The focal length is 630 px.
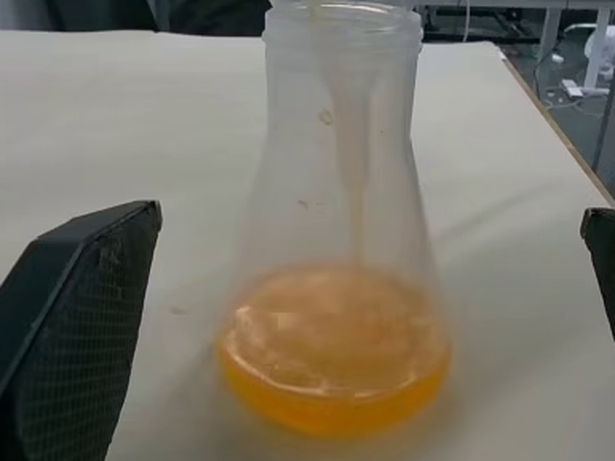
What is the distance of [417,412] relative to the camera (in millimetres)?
213

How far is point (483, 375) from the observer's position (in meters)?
0.230

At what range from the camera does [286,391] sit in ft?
0.668

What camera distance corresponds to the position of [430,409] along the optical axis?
0.214 meters

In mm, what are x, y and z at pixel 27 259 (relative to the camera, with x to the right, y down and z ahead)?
(-33, 3, 76)

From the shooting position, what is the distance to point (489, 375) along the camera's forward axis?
0.229 m

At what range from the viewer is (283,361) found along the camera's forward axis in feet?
0.701

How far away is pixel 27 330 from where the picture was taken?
0.204ft

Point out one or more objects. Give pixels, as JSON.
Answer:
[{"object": "frosted cone-shaped bottle", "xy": [337, 187]}]

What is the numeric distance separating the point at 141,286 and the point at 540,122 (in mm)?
439

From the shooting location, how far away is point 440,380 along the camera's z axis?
21.9 centimetres

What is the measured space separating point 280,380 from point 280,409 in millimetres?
10

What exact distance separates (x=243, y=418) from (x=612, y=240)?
0.487ft

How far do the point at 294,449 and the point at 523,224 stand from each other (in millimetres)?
191

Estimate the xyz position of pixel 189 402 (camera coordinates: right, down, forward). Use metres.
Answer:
(-0.040, 0.058, 0.218)
